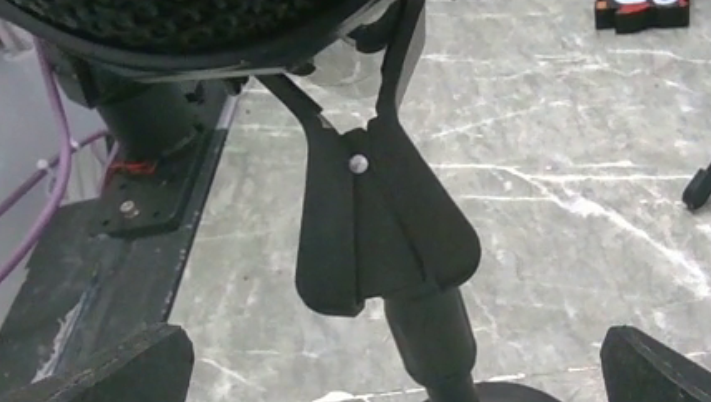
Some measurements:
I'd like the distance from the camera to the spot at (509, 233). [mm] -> 423 millimetres
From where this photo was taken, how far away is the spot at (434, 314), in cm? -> 19.8 centimetres
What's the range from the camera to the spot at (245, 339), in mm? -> 421 millimetres
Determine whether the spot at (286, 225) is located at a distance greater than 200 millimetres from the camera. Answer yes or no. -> yes
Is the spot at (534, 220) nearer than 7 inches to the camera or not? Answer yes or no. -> no
